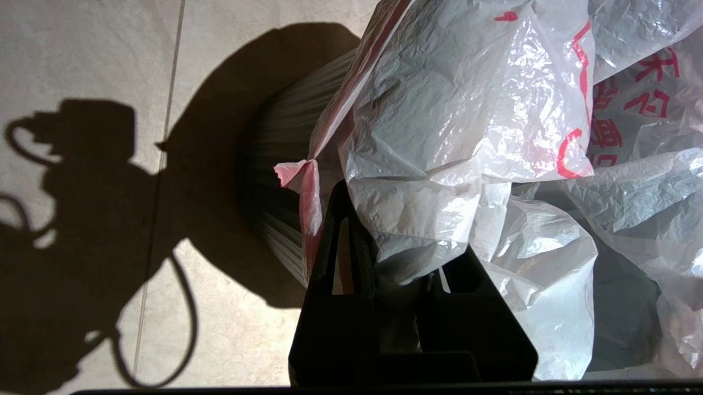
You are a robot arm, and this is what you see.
camera depth of pixel (266, 369): 40.1 cm
more distant of pixel (63, 227) / pixel (252, 292): Pixel (252, 292)
pixel (161, 177) z distance from camera: 33.5 cm
Euclidean distance pixel (252, 292) to pixel (191, 302): 6.0 cm
